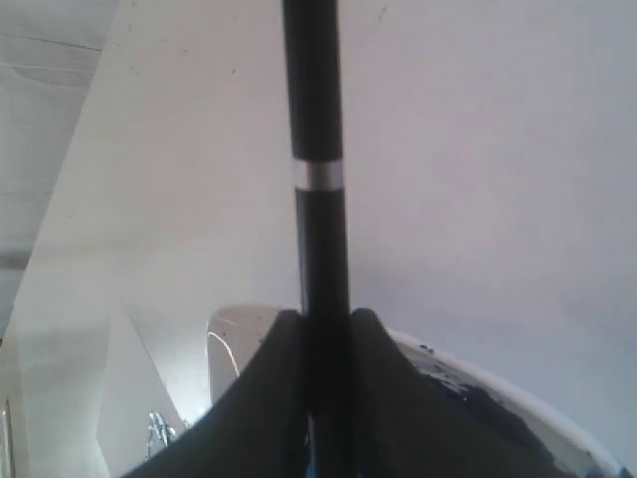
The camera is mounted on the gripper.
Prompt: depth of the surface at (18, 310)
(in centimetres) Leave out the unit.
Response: 115.2

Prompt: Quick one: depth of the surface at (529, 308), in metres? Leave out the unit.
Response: 0.154

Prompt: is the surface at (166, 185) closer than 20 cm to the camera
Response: no

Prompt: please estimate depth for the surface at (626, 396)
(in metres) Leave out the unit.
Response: 0.133

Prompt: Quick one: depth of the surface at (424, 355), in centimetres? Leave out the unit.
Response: 16.6

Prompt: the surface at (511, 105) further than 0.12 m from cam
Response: yes

